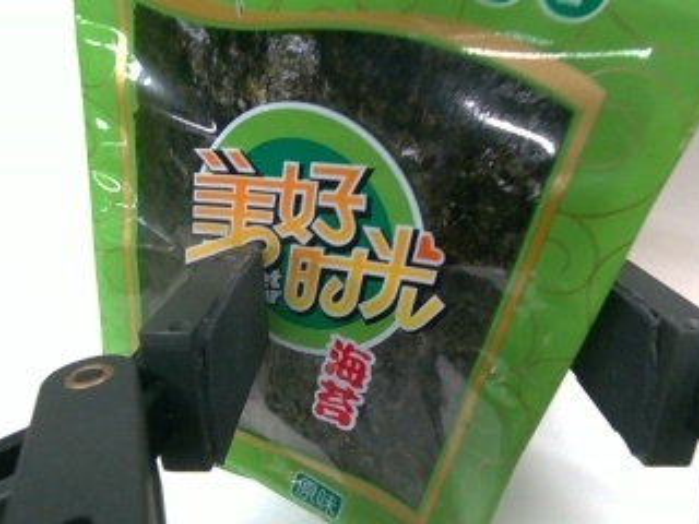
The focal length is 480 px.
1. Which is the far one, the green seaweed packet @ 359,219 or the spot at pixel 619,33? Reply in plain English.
Of the green seaweed packet @ 359,219 and the spot at pixel 619,33, the more distant from the viewpoint is the green seaweed packet @ 359,219.
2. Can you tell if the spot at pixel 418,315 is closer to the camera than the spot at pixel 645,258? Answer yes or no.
Yes.
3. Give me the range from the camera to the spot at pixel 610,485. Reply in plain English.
The distance from the camera to the spot at pixel 610,485 is 12.4 centimetres.
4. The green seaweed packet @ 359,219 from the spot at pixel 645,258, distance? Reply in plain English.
The spot at pixel 645,258 lies at a distance from the green seaweed packet @ 359,219 of about 8.6 centimetres.
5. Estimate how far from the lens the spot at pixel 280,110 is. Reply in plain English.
The z-distance from the camera to the spot at pixel 280,110 is 7.6 centimetres.
